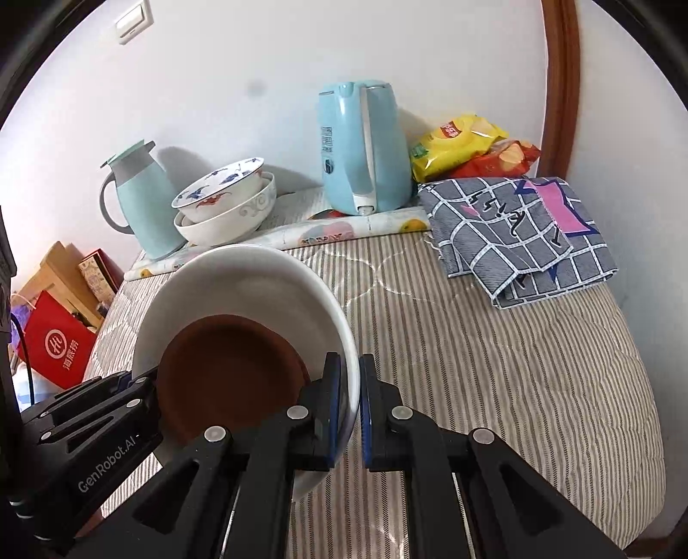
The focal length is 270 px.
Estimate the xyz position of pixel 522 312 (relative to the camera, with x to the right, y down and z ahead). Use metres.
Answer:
(0.200, 0.021, 0.259)

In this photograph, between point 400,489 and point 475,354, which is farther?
point 475,354

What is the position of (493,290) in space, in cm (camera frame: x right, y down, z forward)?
(14.4, -0.4, 23.8)

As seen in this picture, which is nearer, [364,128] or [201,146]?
[364,128]

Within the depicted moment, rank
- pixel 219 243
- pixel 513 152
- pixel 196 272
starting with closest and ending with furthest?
pixel 196 272 < pixel 513 152 < pixel 219 243

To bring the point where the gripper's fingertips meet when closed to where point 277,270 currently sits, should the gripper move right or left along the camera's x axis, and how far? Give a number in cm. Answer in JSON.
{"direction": "left", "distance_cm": 3.6}

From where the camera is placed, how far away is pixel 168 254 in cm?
44.2

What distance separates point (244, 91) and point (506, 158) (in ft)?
1.489

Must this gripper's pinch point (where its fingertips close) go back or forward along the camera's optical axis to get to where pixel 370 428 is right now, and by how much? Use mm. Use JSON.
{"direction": "back", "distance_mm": 56}

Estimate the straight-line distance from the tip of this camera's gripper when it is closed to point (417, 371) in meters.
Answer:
0.136

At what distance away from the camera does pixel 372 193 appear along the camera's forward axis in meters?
0.354

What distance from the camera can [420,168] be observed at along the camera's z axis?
38.2cm

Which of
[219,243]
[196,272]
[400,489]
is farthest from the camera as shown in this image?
[219,243]

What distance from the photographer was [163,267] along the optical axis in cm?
40.1

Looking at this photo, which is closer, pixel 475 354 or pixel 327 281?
pixel 475 354

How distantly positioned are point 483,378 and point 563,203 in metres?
0.288

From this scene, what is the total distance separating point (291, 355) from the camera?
0.362 ft

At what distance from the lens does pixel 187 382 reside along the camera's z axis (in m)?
0.101

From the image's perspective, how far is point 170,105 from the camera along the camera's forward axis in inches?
13.00

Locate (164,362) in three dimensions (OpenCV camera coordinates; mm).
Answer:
(-86, 32, 98)

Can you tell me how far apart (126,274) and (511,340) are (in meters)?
0.686

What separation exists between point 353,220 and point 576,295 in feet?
1.084

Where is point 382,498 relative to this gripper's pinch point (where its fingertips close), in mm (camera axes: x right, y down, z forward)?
(26, 134, 42)

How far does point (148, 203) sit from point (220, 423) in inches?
18.64

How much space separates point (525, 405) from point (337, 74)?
54.1cm

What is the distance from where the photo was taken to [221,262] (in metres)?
0.127

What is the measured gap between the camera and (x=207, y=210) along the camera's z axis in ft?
1.122
